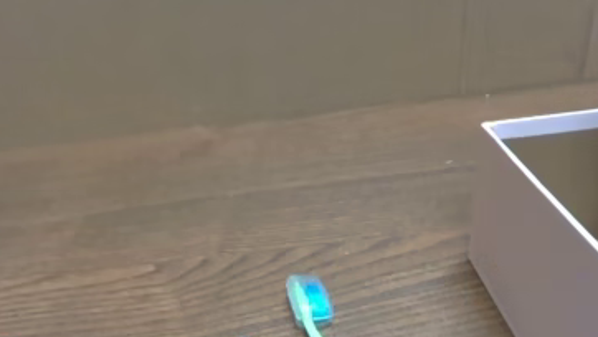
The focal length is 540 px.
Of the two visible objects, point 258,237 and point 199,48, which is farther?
point 199,48

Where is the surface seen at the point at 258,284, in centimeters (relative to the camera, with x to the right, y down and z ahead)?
(-2.8, 8.0, 36.6)

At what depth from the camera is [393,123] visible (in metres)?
0.574

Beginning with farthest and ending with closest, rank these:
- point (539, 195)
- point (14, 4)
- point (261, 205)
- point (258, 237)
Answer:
point (14, 4), point (261, 205), point (258, 237), point (539, 195)

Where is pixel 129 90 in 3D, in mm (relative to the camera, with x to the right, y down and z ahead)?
(-184, -85, 580)

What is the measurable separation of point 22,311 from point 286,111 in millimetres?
347

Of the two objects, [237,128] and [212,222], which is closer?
[212,222]

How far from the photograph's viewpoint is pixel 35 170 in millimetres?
546

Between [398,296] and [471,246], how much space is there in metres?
0.063

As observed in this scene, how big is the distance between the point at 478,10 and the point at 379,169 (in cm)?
22.5

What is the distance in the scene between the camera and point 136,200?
47.9 centimetres

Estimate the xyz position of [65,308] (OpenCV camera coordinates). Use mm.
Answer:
(-160, 95, 359)

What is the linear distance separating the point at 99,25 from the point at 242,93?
161mm

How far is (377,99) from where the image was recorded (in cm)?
61.7

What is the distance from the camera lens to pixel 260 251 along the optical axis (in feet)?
1.306

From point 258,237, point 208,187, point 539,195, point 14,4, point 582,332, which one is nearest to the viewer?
point 582,332

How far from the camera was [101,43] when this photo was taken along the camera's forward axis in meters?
0.554

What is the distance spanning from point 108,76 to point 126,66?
0.076 feet

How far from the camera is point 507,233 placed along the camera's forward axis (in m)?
0.304

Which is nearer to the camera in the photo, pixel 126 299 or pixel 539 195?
pixel 539 195

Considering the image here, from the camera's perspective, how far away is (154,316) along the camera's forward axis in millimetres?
346

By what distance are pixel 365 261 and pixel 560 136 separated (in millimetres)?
150

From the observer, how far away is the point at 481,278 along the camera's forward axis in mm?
352
